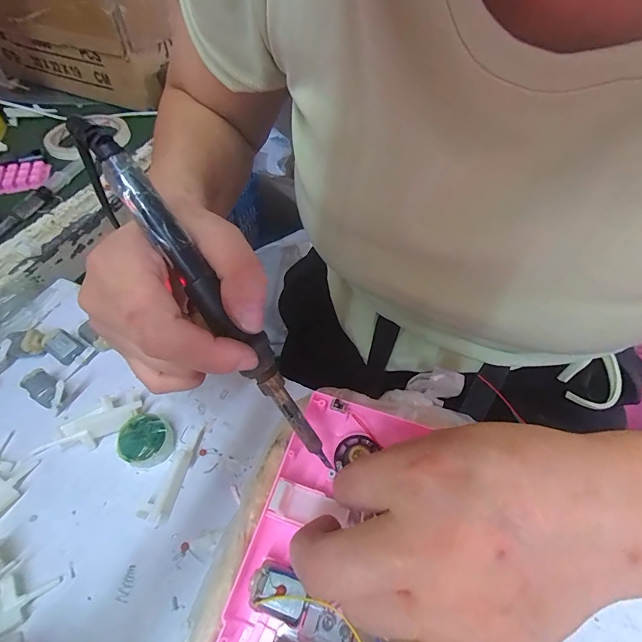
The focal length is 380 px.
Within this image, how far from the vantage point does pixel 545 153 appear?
168 mm

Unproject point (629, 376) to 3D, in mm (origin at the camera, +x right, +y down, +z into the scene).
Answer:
(278, 50, 336)

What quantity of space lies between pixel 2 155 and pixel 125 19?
222 mm

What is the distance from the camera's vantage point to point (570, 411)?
1.102 feet

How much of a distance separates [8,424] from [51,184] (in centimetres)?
28.2

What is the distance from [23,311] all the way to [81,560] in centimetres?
21.1

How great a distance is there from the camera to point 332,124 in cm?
22.0

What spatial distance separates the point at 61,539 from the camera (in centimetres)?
22.8

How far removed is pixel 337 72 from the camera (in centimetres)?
20.2

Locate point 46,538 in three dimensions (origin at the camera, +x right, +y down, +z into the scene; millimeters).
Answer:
(-166, 132, 228)

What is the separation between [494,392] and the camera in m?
0.323

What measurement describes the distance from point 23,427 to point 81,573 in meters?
0.112

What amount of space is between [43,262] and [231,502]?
0.289 meters

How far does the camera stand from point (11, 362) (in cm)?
29.5

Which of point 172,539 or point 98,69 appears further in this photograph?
point 98,69

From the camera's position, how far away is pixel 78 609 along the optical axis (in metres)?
0.207

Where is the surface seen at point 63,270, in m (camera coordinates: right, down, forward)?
(-0.255, -0.050, 0.376)

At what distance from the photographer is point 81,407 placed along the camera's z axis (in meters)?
0.276

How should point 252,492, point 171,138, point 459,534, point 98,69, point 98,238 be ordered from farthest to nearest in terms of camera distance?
point 98,69
point 98,238
point 171,138
point 252,492
point 459,534

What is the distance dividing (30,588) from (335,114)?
0.318m

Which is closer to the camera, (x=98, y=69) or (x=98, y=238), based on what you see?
(x=98, y=238)

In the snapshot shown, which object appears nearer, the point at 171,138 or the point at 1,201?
the point at 171,138

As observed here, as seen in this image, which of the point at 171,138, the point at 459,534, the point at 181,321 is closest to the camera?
the point at 459,534
